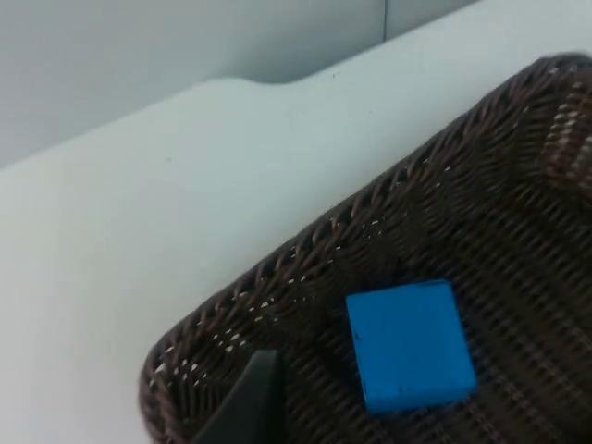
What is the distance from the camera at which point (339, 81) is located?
381 millimetres

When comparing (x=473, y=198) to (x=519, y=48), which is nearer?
(x=473, y=198)

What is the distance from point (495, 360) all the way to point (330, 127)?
0.174m

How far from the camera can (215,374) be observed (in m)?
0.286

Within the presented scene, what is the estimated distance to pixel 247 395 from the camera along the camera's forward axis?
0.113 metres

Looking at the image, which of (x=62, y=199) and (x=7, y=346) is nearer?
(x=7, y=346)

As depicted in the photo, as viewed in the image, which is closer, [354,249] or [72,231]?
[354,249]

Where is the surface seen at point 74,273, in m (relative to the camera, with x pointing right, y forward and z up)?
(-0.141, 0.359, -0.025)

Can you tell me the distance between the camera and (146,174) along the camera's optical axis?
375mm

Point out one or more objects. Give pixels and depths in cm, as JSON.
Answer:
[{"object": "blue cube", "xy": [410, 346], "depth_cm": 25.6}]

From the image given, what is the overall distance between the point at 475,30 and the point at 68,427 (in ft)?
1.171

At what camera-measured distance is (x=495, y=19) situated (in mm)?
385

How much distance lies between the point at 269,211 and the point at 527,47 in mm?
201

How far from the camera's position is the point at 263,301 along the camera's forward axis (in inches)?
11.03

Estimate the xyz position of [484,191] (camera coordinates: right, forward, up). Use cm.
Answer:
(10.5, 32.3, 2.4)

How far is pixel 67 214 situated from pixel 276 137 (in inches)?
5.69

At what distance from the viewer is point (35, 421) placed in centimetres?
33.2

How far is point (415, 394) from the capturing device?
9.88 inches
